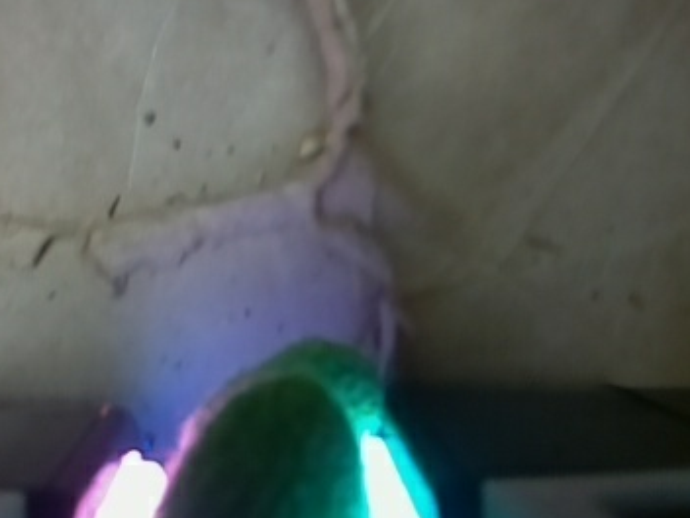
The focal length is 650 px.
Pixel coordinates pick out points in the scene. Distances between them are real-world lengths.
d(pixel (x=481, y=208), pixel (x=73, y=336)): 0.044 meters
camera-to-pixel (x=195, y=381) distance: 0.066 meters
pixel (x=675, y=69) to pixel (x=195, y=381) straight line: 0.059 meters
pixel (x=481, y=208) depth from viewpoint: 0.069 meters
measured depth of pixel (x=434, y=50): 0.065 meters
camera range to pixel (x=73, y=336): 0.064 meters
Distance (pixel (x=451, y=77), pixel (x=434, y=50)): 0.003 meters
